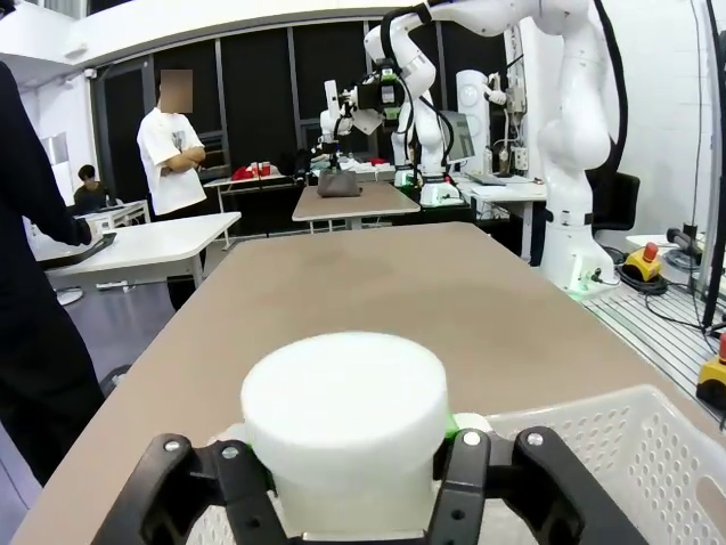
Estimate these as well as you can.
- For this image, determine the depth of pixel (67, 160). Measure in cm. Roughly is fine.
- 447 cm
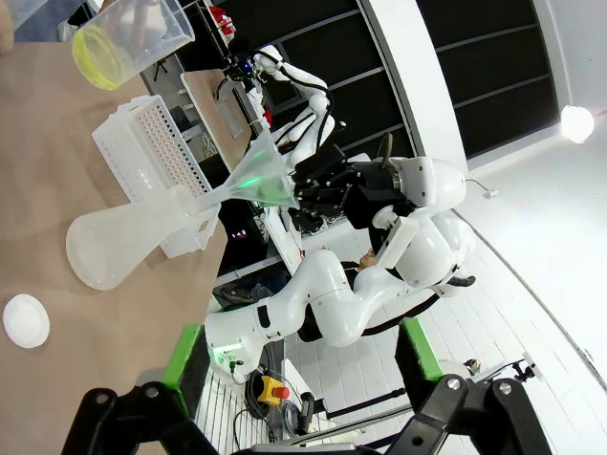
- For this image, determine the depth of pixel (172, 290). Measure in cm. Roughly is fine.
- 57 cm
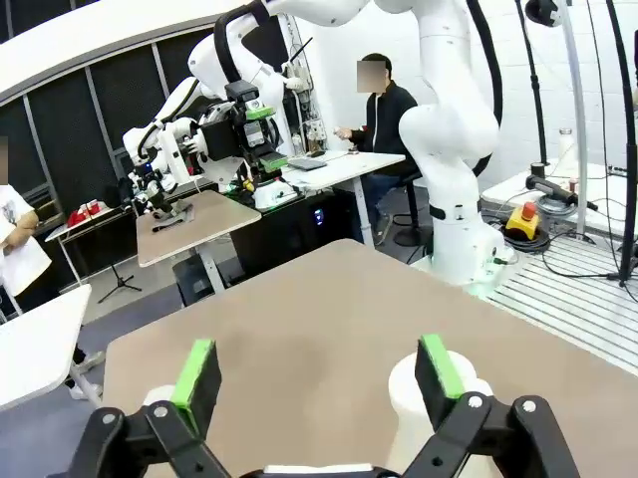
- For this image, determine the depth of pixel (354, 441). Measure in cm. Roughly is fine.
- 34 cm
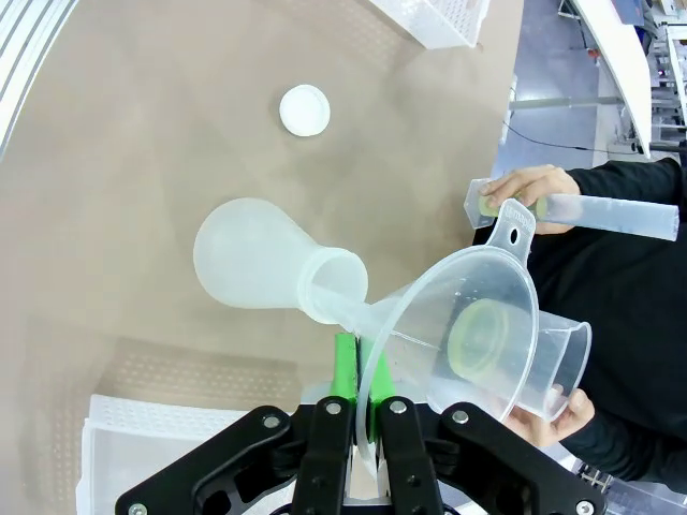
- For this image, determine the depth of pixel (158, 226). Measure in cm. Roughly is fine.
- 32 cm
